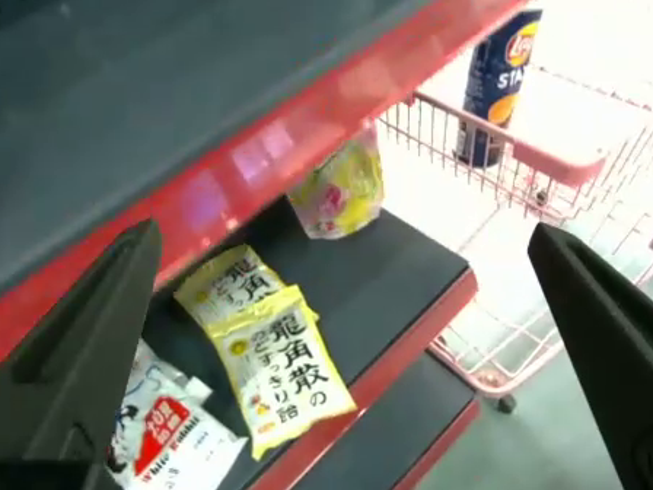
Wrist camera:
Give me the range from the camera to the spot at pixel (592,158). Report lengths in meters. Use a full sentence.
The camera is separated from the spot at pixel (592,158) by 0.463 m.

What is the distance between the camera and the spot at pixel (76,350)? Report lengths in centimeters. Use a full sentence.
The distance between the lens and the spot at pixel (76,350) is 7.9 cm.

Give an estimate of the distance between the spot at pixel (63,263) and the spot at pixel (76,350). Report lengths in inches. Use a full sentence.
distance from the spot at pixel (63,263) to the spot at pixel (76,350) is roughly 6.3 in

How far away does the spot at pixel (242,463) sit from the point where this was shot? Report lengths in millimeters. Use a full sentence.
The camera sees the spot at pixel (242,463) at a depth of 533 mm.

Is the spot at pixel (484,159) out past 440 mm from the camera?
Yep.

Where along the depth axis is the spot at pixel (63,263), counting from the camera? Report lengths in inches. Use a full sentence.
Looking through the camera, the spot at pixel (63,263) is about 8.5 in away.

